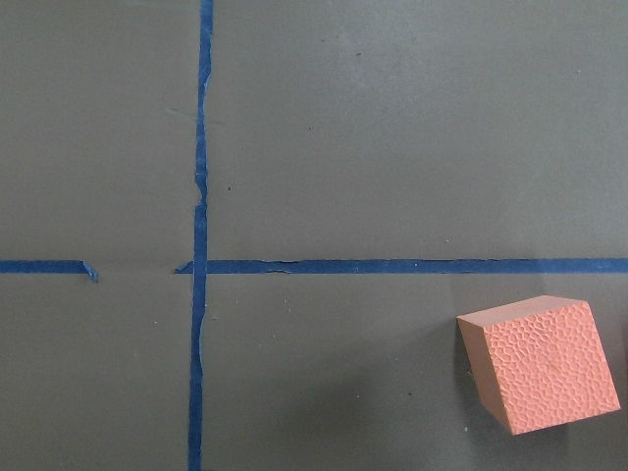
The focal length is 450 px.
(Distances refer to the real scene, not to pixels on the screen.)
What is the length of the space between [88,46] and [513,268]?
35.7 centimetres

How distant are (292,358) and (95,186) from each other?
0.195 m

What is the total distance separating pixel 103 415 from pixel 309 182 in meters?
0.226

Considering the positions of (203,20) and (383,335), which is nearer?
(383,335)

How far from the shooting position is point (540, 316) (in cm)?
25.1

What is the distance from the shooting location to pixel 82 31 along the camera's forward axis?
1.159ft

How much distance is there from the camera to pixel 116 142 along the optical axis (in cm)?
34.4

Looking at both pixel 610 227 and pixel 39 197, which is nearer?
pixel 610 227

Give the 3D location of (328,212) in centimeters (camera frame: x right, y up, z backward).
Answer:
(0.9, 1.6, -32.6)

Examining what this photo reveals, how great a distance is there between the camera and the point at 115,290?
33.5cm

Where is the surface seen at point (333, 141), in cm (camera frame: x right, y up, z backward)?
(1.3, 6.7, -32.9)

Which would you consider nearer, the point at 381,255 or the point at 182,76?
the point at 381,255

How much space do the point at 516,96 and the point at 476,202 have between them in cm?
8.1

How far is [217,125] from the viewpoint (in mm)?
338

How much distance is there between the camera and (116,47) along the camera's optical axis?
350 millimetres

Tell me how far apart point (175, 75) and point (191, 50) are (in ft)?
0.074

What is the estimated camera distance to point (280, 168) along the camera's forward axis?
0.331 metres

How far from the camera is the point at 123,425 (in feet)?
1.072

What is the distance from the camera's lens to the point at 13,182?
0.349 m

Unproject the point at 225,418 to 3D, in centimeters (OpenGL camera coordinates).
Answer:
(-6.4, -13.0, -32.1)

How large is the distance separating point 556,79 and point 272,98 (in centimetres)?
20.2
